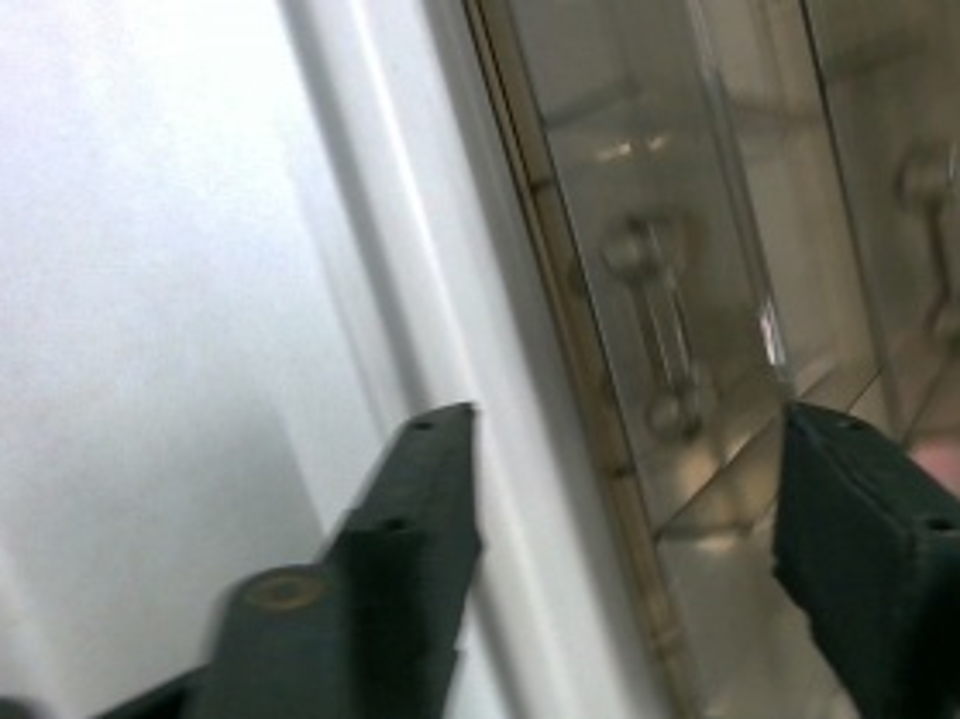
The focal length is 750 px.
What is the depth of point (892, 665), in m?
0.074
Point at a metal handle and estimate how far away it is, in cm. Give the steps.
Location: (645, 245)
Opposite edges: (641, 216), (669, 438)
Span in the image = sqrt((669 - 641)**2 + (438 - 216)**2) = 224 px
Real span ~ 5.1 cm
Depth = focal length * real span / span in the image = 750 * 5.1 / 224 = 17.1 cm
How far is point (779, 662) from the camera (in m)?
0.180
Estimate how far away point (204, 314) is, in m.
0.112
